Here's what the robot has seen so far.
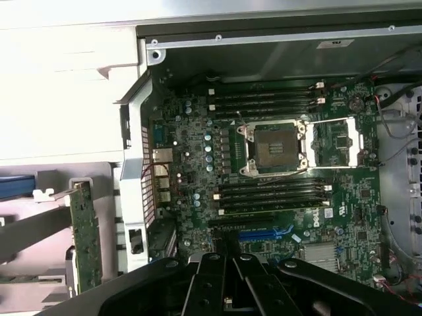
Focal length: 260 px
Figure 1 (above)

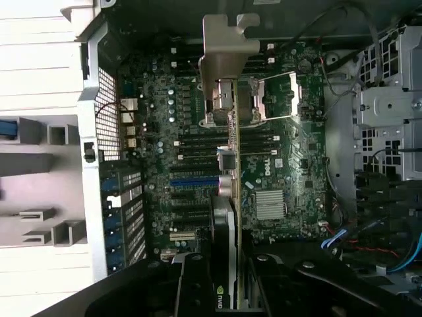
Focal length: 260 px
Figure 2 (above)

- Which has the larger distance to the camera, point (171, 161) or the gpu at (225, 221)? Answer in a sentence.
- For point (171, 161) versus the gpu at (225, 221), the deeper object is point (171, 161).
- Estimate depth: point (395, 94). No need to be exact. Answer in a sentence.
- The distance between the lens and point (395, 94) is 322 mm.
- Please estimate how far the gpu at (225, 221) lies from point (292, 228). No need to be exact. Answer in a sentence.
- The straight-line distance between the gpu at (225, 221) and point (292, 228) is 307 mm.
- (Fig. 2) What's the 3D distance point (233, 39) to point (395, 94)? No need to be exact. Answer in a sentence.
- A straight line from point (233, 39) to point (395, 94) would be 303 mm long.
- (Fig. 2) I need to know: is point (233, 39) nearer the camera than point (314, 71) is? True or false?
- true
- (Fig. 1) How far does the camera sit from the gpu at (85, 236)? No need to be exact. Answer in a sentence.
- The distance from the camera to the gpu at (85, 236) is 312 mm.
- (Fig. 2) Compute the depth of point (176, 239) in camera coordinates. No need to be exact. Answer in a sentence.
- The camera is separated from point (176, 239) by 391 mm.
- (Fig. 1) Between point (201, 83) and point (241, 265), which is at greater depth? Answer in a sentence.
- Of point (201, 83) and point (241, 265), the more distant from the viewpoint is point (201, 83).
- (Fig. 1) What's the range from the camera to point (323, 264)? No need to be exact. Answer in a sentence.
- The photo places point (323, 264) at a depth of 354 mm.
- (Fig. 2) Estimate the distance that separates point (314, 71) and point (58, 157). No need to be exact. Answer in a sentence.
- Taking depth into account, point (314, 71) and point (58, 157) are 426 mm apart.
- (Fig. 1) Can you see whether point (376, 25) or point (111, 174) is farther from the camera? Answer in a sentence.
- Between point (376, 25) and point (111, 174), the more distant from the lens is point (111, 174).
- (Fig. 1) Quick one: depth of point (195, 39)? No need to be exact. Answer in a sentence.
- From where the picture was taken, point (195, 39) is about 200 mm away.
